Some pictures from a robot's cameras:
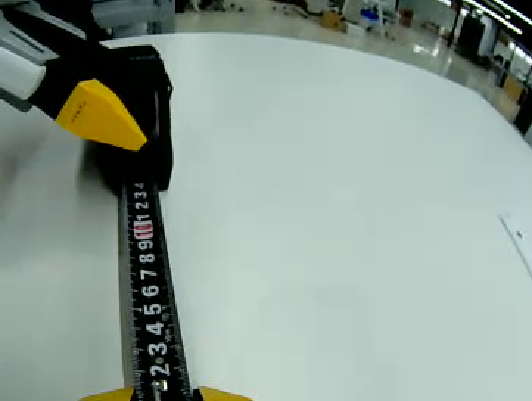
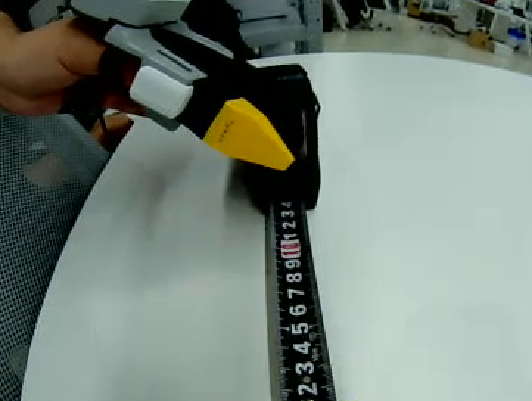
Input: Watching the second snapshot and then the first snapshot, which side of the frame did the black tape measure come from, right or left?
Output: right
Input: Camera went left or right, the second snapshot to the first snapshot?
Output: right
